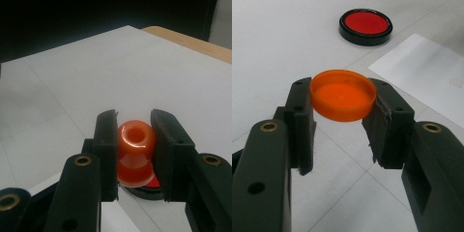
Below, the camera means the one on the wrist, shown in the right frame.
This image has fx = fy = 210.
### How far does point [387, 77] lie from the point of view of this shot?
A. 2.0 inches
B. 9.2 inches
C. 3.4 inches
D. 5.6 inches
B

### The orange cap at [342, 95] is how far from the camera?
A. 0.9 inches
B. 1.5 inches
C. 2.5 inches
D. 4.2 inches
D

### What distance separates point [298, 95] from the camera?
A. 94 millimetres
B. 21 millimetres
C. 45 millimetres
A

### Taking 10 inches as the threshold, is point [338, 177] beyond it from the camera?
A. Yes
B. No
B

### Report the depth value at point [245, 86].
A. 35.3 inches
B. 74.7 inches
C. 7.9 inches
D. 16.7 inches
C

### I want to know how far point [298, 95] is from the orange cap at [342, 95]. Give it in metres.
0.023 metres

